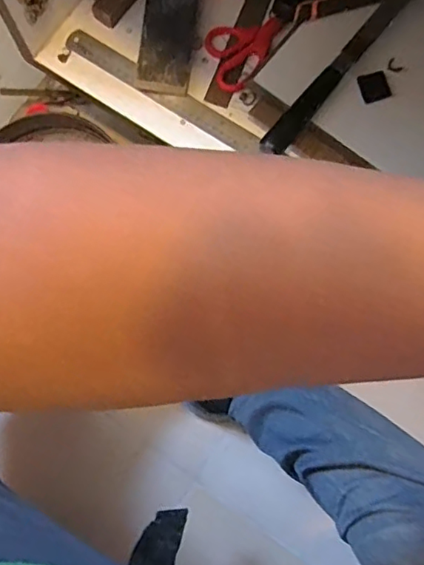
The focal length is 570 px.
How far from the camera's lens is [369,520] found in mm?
505

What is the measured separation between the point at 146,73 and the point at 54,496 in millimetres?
511

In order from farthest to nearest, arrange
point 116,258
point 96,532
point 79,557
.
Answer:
point 96,532 → point 79,557 → point 116,258

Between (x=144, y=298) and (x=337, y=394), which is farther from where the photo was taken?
(x=337, y=394)

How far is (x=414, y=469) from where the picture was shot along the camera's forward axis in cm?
53.2

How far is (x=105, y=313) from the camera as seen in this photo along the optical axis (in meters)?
0.150

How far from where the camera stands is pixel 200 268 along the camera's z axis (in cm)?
15.4

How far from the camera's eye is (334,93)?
23.28 inches

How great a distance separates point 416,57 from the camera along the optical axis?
0.600 metres

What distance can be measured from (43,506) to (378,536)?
1.320ft

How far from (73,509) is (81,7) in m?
0.604

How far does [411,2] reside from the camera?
0.603 meters

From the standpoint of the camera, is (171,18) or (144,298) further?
(171,18)

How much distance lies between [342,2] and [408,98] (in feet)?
0.414

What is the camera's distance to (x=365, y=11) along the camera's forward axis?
0.602 metres

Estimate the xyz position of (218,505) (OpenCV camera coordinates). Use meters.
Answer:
(0.008, 0.272, 0.691)

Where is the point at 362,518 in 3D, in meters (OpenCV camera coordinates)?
(0.135, 0.213, 0.511)

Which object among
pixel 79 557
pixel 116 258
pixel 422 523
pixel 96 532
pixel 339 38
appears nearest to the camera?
pixel 116 258

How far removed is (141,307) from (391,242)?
0.072 m

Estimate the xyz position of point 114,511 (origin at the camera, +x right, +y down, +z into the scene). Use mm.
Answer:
(-119, 280, 689)

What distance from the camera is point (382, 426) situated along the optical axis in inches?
23.39

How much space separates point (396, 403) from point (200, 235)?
62.1cm

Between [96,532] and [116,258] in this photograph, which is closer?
[116,258]
